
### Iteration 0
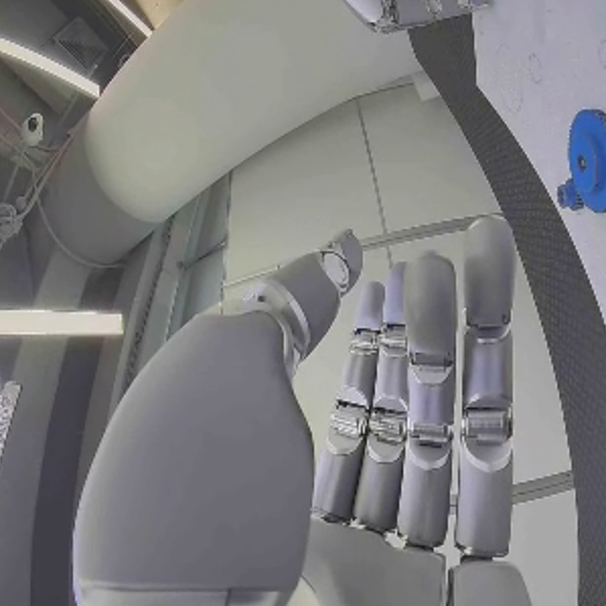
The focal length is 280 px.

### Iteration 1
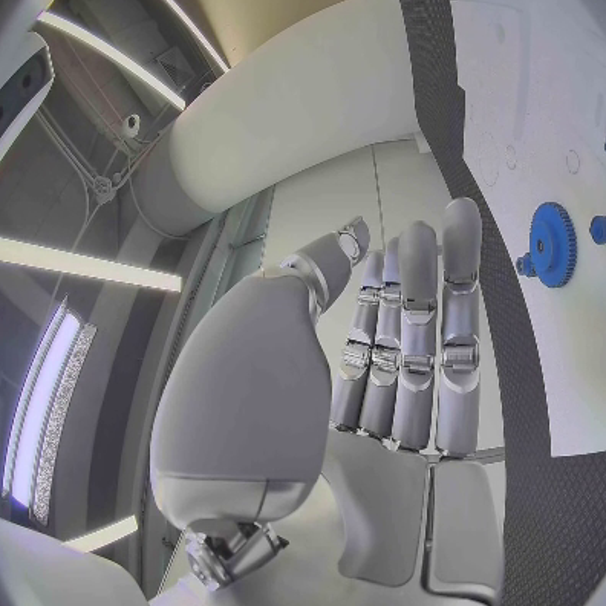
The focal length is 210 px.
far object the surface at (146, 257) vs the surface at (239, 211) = the surface at (239, 211)
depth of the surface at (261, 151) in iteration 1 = 114.6 cm
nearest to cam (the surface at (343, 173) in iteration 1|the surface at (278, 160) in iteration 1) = the surface at (278, 160) in iteration 1
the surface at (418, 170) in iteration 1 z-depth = 115.1 cm
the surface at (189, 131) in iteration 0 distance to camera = 115.1 cm
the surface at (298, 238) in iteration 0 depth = 127.0 cm
